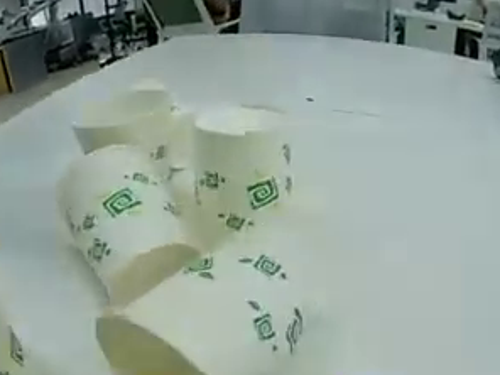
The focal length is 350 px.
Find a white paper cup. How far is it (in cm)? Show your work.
Location: (239, 141)
Edges: (195, 178), (289, 168)
Apparent size = sqrt((289 - 195)^2 + (178 - 168)^2) = 95 px
Actual size: about 5.3 cm
Depth = focal length * actual size / apparent size = 350 * 5.3 / 95 = 19.5 cm
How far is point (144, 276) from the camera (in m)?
0.16
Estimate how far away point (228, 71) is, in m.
0.60
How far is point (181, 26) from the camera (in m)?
1.78
